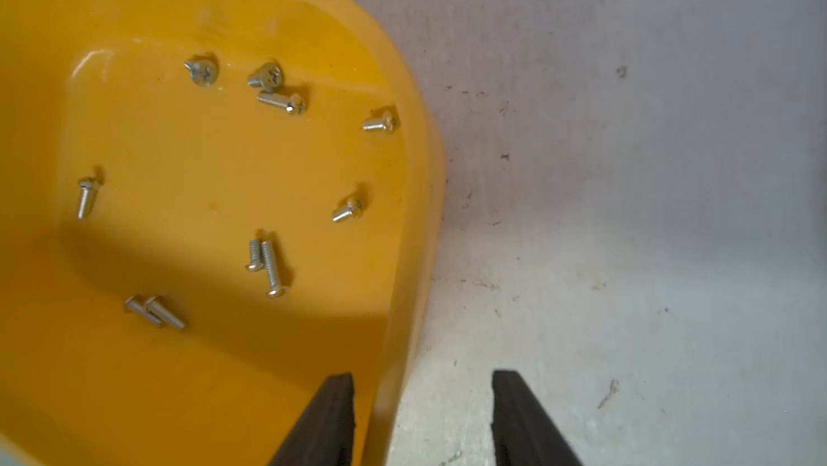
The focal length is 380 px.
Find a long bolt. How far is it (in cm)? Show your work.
Pixel: (155, 306)
Edges: (149, 298), (180, 329)
Size in pixels = √((180 - 149)² + (329 - 298)²) = 44 px
Real size ≈ 2.2 cm
Depth = focal length · real size / size in pixels = 380 · 2.2 / 44 = 19.0 cm
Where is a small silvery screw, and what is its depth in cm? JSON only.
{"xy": [352, 211], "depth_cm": 15.9}
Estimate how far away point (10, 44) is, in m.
0.176
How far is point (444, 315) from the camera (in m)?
0.155
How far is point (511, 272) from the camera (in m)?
0.146
